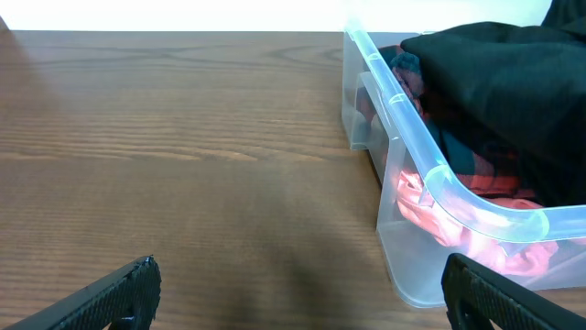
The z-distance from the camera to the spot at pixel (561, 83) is 14.4 cm.
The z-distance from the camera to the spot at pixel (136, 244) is 25.0 cm.
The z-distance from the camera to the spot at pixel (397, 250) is 21.1 cm.
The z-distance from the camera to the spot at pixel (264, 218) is 27.0 cm.
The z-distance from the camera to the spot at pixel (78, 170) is 30.8 cm.
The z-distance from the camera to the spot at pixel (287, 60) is 48.0 cm.
